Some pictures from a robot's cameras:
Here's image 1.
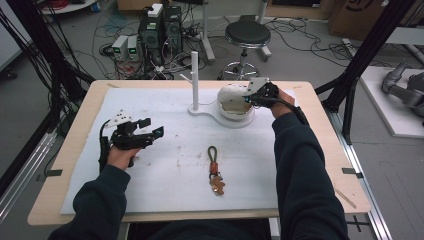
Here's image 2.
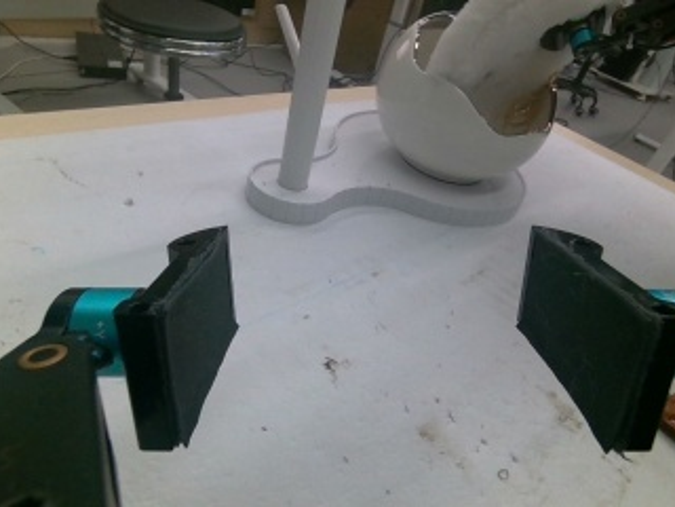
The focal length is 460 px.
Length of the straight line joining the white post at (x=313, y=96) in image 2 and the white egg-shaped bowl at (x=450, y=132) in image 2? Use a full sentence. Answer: The white post at (x=313, y=96) in image 2 and the white egg-shaped bowl at (x=450, y=132) in image 2 sit about 102 mm from each other.
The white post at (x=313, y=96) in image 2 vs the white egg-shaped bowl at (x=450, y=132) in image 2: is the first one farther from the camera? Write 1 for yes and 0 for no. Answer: 0
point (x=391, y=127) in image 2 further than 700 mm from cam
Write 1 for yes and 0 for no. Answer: 0
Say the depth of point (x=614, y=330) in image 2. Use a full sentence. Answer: The depth of point (x=614, y=330) in image 2 is 78 mm.
